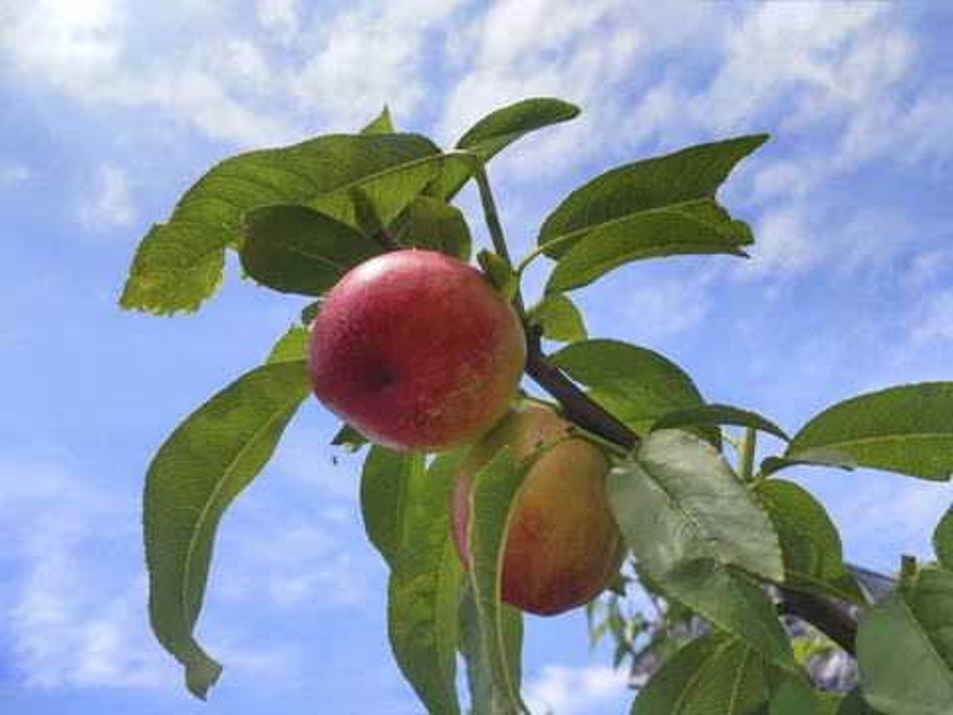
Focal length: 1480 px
How much jaw opening does the ripe fruit located at <415, 352> require (mm)? 61
How far back from the lens is the brown branch located at <626, 437> (mm)? 443
In the actual world, the ripe fruit located at <415, 352> is how far from the brown branch located at <626, 437> (mm)? 71
